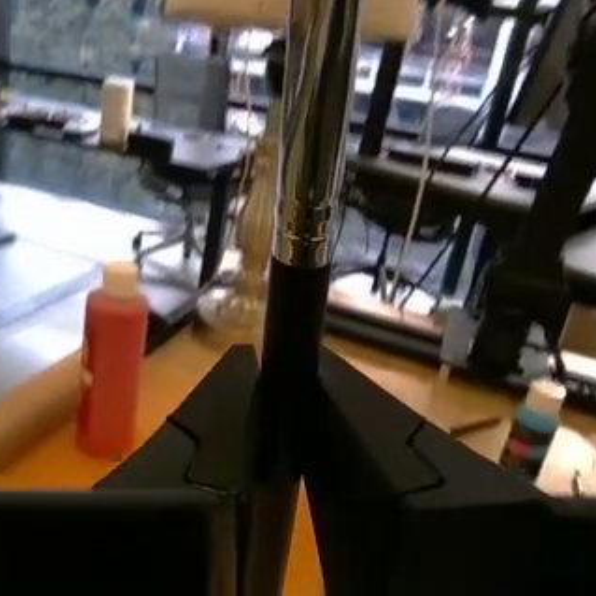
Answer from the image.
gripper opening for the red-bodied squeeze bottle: 0.045 meters.
